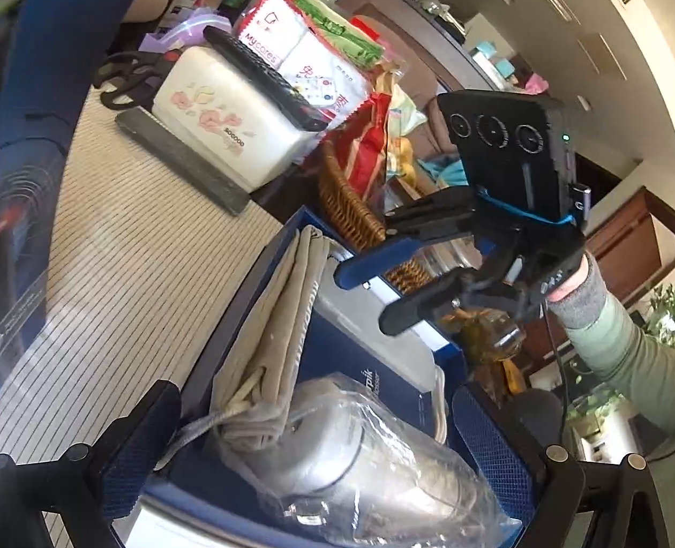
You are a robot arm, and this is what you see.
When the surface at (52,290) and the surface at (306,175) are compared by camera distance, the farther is the surface at (306,175).
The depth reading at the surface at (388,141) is 39.6 cm.
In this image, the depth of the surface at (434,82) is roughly 149.0 cm.
